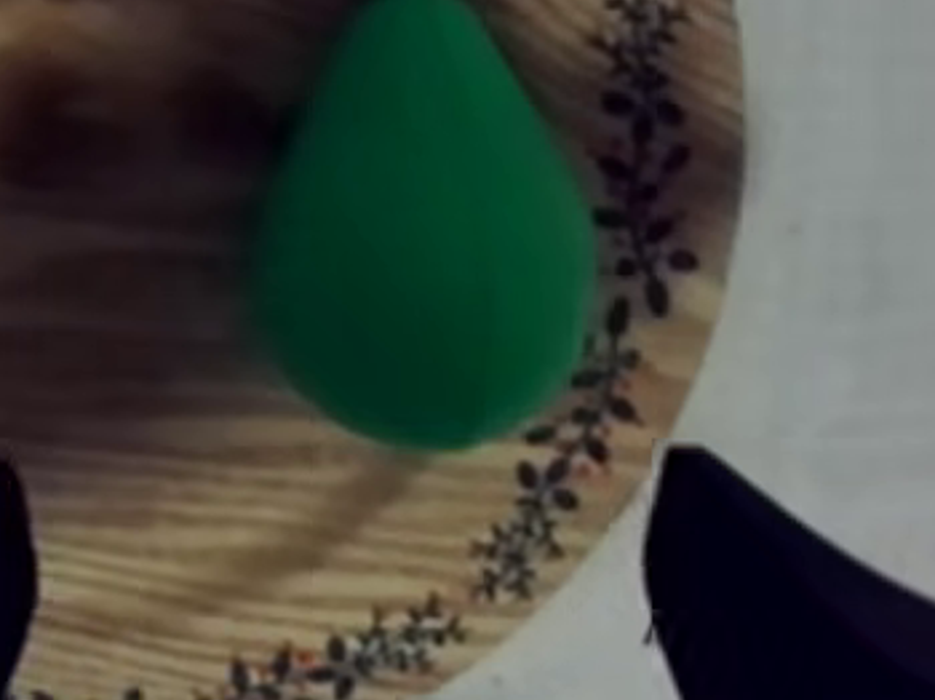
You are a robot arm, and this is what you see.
(1) how wide would u say the pear is
In centimeters, please. No need to be exact. Say it as you would aloud.
Solution: six centimetres
